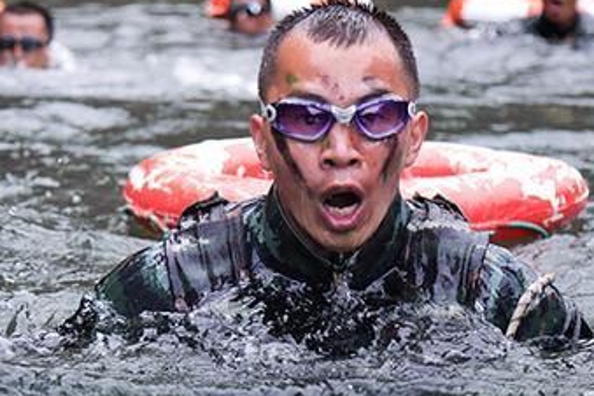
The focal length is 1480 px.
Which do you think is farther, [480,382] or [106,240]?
[106,240]

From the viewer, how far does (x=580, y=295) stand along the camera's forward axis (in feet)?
17.4

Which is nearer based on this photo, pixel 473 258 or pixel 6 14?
pixel 473 258

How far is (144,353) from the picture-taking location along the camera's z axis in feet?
12.3

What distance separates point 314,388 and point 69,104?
5.84 m

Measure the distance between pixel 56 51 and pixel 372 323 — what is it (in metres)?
7.15

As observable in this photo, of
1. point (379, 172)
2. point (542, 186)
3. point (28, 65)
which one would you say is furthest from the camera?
point (28, 65)

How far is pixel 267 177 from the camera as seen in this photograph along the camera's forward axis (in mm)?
6030

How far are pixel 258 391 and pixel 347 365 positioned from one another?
0.24 metres

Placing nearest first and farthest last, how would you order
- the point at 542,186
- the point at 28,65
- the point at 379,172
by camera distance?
1. the point at 379,172
2. the point at 542,186
3. the point at 28,65

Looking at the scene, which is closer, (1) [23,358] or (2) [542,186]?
(1) [23,358]

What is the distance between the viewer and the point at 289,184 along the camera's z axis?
11.7 feet

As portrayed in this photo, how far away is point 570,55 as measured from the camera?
37.3 ft

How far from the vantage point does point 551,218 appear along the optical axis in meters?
5.90

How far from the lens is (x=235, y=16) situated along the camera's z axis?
40.3ft

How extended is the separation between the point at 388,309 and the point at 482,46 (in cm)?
820

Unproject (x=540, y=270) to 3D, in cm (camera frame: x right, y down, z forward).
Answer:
(93, 28, 568)

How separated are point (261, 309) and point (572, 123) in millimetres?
5566

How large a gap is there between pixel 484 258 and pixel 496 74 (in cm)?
734

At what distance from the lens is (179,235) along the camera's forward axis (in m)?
3.78

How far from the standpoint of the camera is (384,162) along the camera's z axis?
3541mm

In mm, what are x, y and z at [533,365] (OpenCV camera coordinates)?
(594, 420, 3722)

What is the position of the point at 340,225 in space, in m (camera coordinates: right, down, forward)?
(0.10, 0.06, 3.51)
